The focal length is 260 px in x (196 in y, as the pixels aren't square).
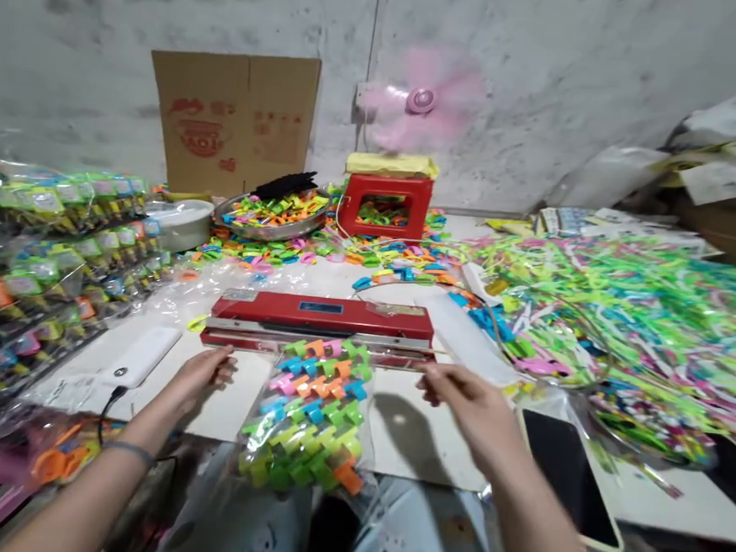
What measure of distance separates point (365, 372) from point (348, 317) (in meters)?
0.150

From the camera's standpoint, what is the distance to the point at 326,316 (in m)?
0.512

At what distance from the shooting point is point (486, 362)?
584 millimetres

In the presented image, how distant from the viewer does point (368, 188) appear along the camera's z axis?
80.4 centimetres

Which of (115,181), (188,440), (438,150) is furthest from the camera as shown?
(438,150)

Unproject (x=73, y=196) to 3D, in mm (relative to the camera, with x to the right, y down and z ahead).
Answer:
(-502, -182, 349)

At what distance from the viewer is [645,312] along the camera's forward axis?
72.6cm

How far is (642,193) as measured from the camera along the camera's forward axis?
1084 mm

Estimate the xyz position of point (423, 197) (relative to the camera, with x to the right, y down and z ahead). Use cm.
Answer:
(16.1, -31.6, 83.5)

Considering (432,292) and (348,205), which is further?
(348,205)

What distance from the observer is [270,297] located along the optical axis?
0.541 meters

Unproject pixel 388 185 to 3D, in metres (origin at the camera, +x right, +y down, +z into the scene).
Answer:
(0.054, -0.358, 0.791)

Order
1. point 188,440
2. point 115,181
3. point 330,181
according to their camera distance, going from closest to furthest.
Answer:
point 115,181, point 188,440, point 330,181

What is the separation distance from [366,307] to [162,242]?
53.7 centimetres

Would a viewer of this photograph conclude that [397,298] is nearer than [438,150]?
Yes

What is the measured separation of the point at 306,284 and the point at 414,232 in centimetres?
46.8

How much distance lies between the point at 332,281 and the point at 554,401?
52.4 centimetres

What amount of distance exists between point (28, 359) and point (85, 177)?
43.6cm

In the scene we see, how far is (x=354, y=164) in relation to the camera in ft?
2.576

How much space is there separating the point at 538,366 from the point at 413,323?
0.262 m

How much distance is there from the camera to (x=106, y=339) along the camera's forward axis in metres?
0.454

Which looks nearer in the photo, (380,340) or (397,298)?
(380,340)

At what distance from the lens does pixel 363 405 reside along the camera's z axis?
35.3 centimetres
